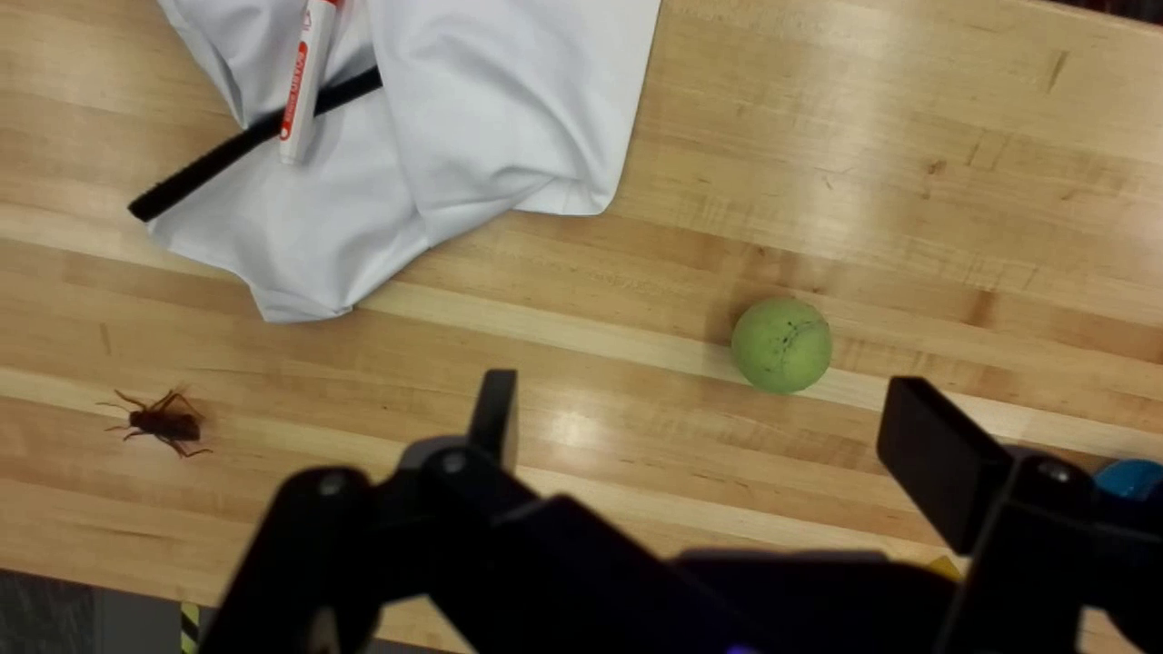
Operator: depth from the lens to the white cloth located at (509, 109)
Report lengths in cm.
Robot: 40.8 cm
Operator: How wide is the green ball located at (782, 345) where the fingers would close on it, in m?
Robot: 0.065 m
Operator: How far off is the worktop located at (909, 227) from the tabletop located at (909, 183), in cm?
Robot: 3.0 cm
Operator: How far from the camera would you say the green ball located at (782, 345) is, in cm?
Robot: 42.6 cm
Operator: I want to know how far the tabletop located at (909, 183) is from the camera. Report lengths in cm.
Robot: 44.6 cm
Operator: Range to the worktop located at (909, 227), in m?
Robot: 0.456 m
